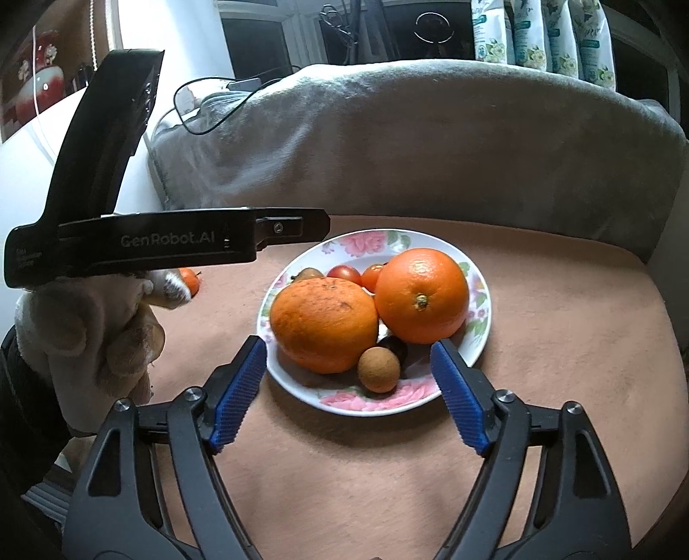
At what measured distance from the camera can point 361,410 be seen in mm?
134

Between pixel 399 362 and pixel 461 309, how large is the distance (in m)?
0.05

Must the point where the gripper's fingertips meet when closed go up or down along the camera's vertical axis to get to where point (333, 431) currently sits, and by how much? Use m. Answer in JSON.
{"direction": "down", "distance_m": 0.067}

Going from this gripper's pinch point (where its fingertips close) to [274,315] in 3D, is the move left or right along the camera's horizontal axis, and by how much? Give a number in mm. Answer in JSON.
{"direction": "left", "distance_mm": 47}

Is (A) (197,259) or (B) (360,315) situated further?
(B) (360,315)

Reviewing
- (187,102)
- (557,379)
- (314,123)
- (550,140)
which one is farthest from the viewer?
(187,102)

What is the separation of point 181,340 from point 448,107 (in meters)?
0.35

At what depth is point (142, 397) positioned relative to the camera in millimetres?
111

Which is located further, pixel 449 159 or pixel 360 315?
pixel 449 159

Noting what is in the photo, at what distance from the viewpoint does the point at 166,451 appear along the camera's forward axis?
13.9cm

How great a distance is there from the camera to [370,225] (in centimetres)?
29.0

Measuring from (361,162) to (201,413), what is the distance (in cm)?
25.2

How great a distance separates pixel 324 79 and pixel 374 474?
332mm

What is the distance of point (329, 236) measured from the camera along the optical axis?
30.6 cm

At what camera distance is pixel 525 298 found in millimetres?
193

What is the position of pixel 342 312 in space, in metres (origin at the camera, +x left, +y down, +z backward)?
(0.003, 0.023, -0.153)

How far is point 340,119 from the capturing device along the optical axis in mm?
230

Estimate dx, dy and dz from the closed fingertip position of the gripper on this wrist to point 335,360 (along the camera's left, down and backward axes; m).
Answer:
(0.008, 0.015, -0.021)

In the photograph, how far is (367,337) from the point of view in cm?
15.6

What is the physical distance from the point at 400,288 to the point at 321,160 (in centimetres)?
18.1

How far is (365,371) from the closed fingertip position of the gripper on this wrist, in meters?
0.03

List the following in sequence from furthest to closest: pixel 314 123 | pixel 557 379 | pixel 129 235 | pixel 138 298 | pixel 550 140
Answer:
pixel 314 123 > pixel 550 140 > pixel 557 379 > pixel 138 298 > pixel 129 235

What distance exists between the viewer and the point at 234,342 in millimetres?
223

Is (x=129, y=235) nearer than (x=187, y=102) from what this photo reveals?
Yes

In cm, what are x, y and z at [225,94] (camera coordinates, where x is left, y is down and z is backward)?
(16.6, -24.3, -27.5)

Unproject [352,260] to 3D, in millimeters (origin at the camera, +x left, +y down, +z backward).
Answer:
(-5, -11, -254)

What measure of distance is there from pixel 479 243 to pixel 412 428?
0.19m
